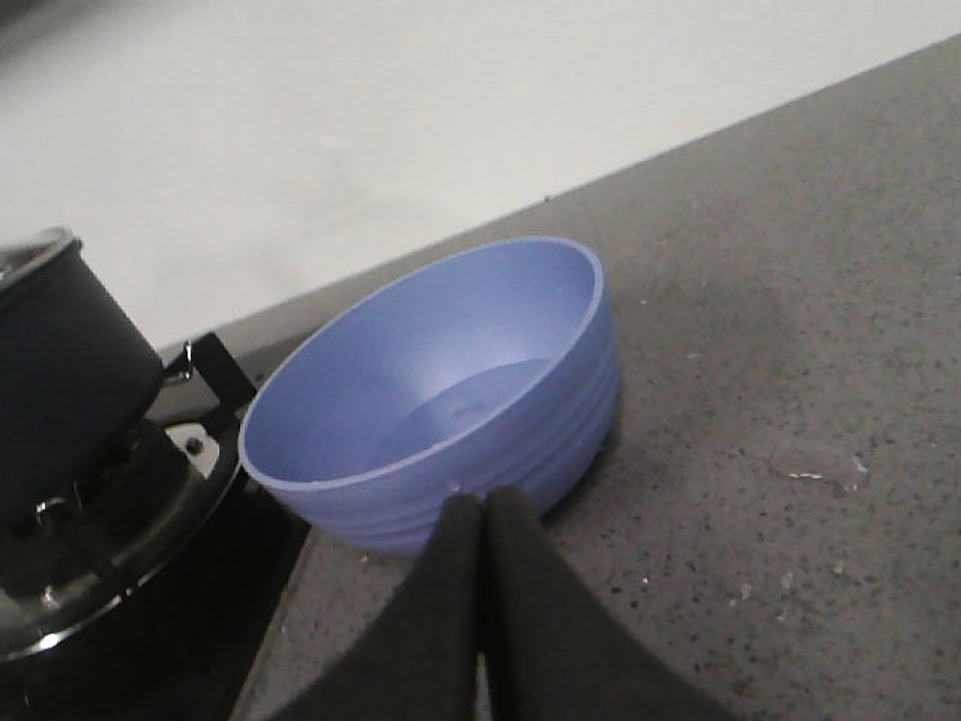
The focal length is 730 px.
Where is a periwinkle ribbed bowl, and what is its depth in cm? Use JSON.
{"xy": [466, 379], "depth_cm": 35.0}
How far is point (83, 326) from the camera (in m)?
0.34
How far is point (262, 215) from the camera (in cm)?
60.8
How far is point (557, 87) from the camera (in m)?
0.53
